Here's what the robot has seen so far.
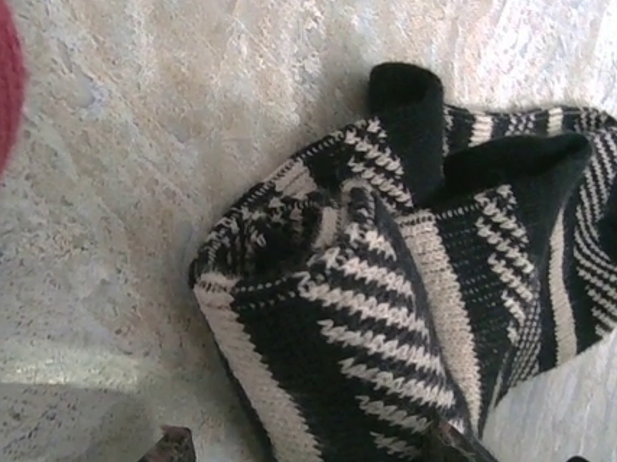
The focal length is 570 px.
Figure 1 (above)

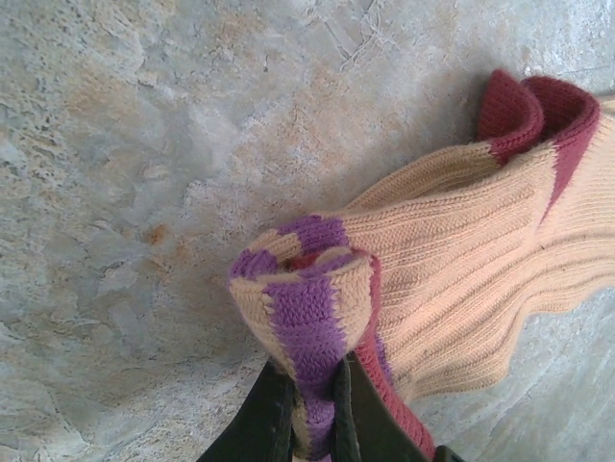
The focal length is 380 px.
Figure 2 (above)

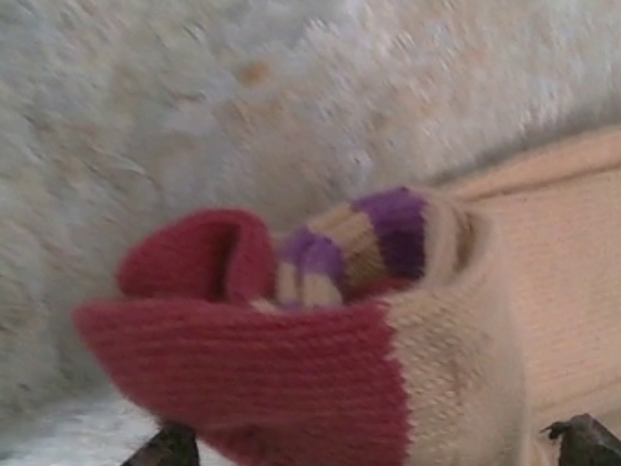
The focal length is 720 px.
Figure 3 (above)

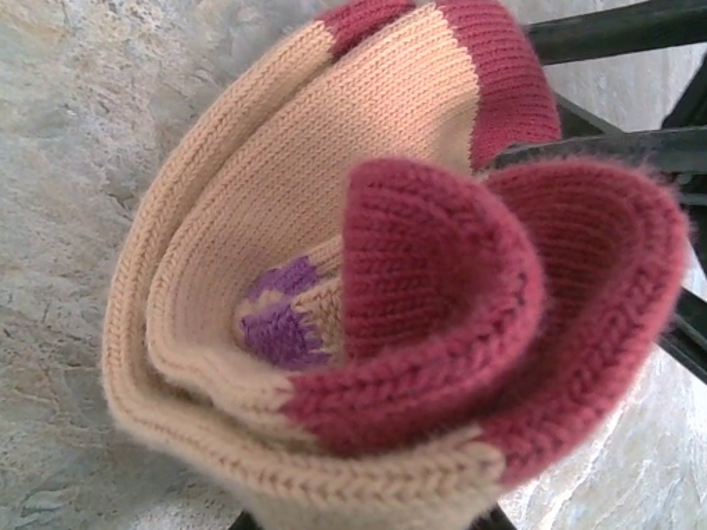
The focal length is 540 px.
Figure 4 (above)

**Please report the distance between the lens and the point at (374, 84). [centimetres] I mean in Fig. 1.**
13.1 centimeters

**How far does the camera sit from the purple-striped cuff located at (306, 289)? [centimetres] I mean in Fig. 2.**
6.9 centimeters

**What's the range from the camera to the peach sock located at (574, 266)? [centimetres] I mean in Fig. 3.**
15.5 centimeters

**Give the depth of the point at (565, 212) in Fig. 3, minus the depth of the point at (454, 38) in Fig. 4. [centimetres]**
4.5 centimeters

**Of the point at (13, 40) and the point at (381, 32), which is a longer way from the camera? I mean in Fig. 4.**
The point at (381, 32)

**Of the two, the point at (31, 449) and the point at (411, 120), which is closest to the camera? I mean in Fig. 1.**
The point at (31, 449)

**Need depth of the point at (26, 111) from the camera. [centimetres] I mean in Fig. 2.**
6.8 centimeters

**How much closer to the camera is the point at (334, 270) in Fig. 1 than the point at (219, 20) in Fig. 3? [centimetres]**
2.6 centimeters

